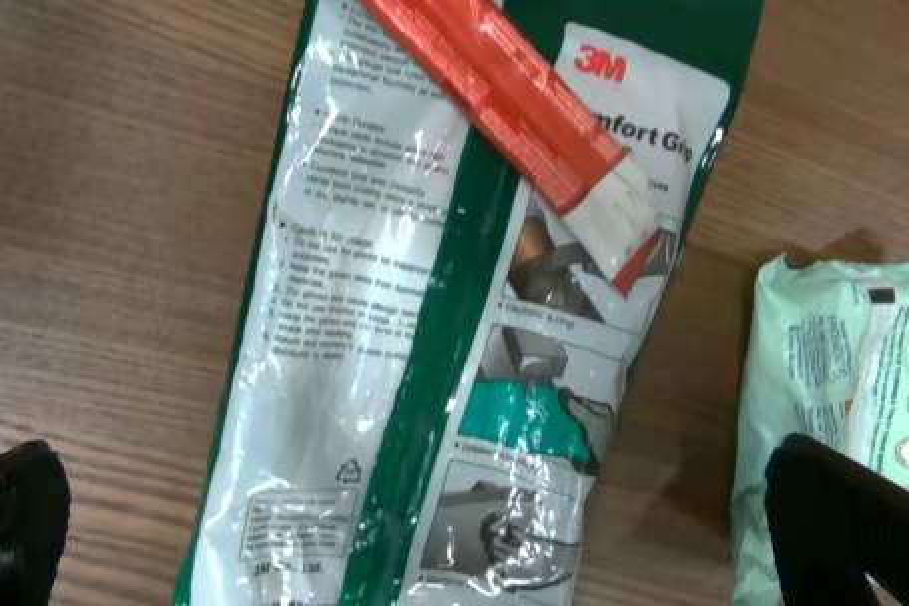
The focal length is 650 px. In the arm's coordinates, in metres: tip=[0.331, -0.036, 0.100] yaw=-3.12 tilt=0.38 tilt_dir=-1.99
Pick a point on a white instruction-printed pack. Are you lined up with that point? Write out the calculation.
White instruction-printed pack: pixel (441, 335)
Going straight down, the gripper lands at: (372, 322)
Gap right in the image ≈ 0.022 m
Gap up in the image ≈ -0.005 m
Image right, in the arm's axes = (cos(yaw), sin(yaw)) = (cos(-3.12), sin(-3.12)) = (-1.000, -0.022)
Image up, in the arm's axes = (-sin(yaw), cos(yaw)) = (0.022, -1.000)
Move = gap right * image right + gap up * image up = 0.022 * (-1.000, -0.022) + (-0.005) * (0.022, -1.000) = (-0.022, 0.005) m
New position = tip + move = (0.331, -0.036) + (-0.022, 0.005) = (0.309, -0.031) m
Distance to move = sqrt((-0.022)^2 + 0.005^2) = 0.023 m
Lined up (within 0.02 m)? 0.023 >= 0.02, so no
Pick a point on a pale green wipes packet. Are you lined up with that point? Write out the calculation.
Pale green wipes packet: pixel (850, 317)
Going straight down, the gripper lands at: (372, 322)
Gap right in the image ≈ 0.152 m
Gap up in the image ≈ 0.001 m
Image right, in the arm's axes = (cos(yaw), sin(yaw)) = (cos(-3.12), sin(-3.12)) = (-1.000, -0.022)
Image up, in the arm's axes = (-sin(yaw), cos(yaw)) = (0.022, -1.000)
Move = gap right * image right + gap up * image up = 0.152 * (-1.000, -0.022) + 0.001 * (0.022, -1.000) = (-0.152, -0.004) m
New position = tip + move = (0.331, -0.036) + (-0.152, -0.004) = (0.179, -0.040) m
Distance to move = sqrt((-0.152)^2 + (-0.004)^2) = 0.152 m
Lined up (within 0.02 m)? 0.152 >= 0.02, so no
